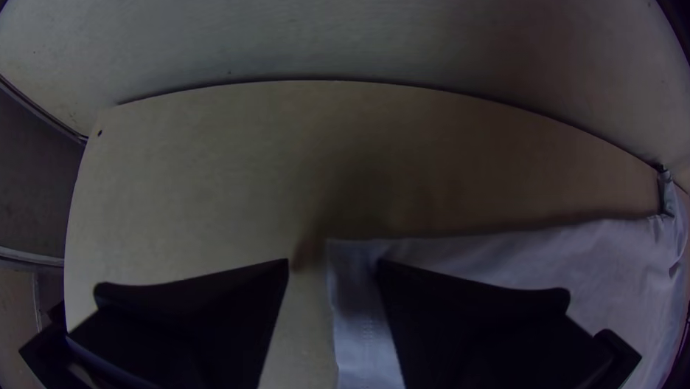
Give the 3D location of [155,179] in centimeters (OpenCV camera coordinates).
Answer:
(-12.4, -1.0, 13.4)

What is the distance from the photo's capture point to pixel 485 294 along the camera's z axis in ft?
0.180

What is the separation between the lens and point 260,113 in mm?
142

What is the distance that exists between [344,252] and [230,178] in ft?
0.244

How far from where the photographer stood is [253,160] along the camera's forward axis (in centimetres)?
13.5

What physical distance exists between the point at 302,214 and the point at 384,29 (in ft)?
0.382

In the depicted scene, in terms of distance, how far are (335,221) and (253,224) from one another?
0.043 meters

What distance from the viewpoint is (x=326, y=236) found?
0.124 metres

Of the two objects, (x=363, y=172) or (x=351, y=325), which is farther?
(x=363, y=172)

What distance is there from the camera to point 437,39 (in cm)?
12.8

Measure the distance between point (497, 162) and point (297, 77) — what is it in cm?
14.7

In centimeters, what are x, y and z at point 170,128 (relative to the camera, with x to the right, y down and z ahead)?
(-12.0, -4.7, 14.3)

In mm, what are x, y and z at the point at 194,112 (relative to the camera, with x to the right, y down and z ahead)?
(-101, -56, 145)

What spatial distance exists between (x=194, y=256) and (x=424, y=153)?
0.140 m

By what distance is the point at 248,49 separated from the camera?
0.467ft

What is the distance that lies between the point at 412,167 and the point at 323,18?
10.0cm

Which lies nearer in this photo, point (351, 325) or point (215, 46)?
point (351, 325)

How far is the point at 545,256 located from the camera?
0.376 ft

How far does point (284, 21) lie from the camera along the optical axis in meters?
0.123

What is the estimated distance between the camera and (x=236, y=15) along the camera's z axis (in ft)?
0.374
